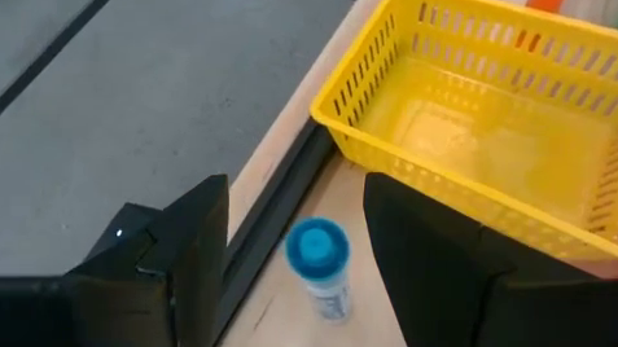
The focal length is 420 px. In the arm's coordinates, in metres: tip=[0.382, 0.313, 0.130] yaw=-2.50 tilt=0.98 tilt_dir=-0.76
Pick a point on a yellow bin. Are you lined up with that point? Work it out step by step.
Yellow bin: pixel (494, 149)
Where the gripper would land if lowered straight down: (311, 219)
Gap right in the picture ≈ 0.093 m
Gap up in the picture ≈ 0.076 m
Picture right, in the arm's axes = (cos(yaw), sin(yaw)) = (cos(-2.50), sin(-2.50)) = (-0.801, -0.598)
Picture up, in the arm's axes = (-sin(yaw), cos(yaw)) = (0.598, -0.801)
Move = gap right × picture right + gap up × picture up = 0.093 × (-0.801, -0.598) + 0.076 × (0.598, -0.801) = (-0.029, -0.116) m
Goal = tip + move = (0.382, 0.313) + (-0.029, -0.116) = (0.353, 0.197) m
Distance to move = √((-0.029)² + (-0.116)²) = 0.120 m
Lined up (within 0.02 m)? 0.120 ≥ 0.02, so no
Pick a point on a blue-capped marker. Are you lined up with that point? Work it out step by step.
Blue-capped marker: pixel (318, 268)
Where the gripper would land if lowered straight down: (311, 219)
Gap right in the picture ≈ 0.000 m
Gap up in the picture ≈ -0.014 m
Picture right, in the arm's axes = (cos(yaw), sin(yaw)) = (cos(-2.50), sin(-2.50)) = (-0.801, -0.598)
Picture up, in the arm's axes = (-sin(yaw), cos(yaw)) = (0.598, -0.801)
Move = gap right × picture right + gap up × picture up = 0.000 × (-0.801, -0.598) + (-0.014) × (0.598, -0.801) = (-0.008, 0.011) m
Goal = tip + move = (0.382, 0.313) + (-0.008, 0.011) = (0.374, 0.324) m
Distance to move = √((-0.008)² + 0.011²) = 0.014 m
Lined up (within 0.02 m)? 0.014 < 0.02, so yes
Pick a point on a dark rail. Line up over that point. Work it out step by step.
Dark rail: pixel (285, 196)
Where the gripper would land if lowered straight down: (311, 219)
Gap right in the picture ≈ -0.026 m
Gap up in the picture ≈ 0.053 m
Picture right, in the arm's axes = (cos(yaw), sin(yaw)) = (cos(-2.50), sin(-2.50)) = (-0.801, -0.598)
Picture up, in the arm's axes = (-sin(yaw), cos(yaw)) = (0.598, -0.801)
Move = gap right × picture right + gap up × picture up = -0.026 × (-0.801, -0.598) + 0.053 × (0.598, -0.801) = (0.053, -0.027) m
Goal = tip + move = (0.382, 0.313) + (0.053, -0.027) = (0.435, 0.286) m
Distance to move = √(0.053² + (-0.027)²) = 0.059 m
Already lined up (within 0.02 m)? 0.059 ≥ 0.02, so no
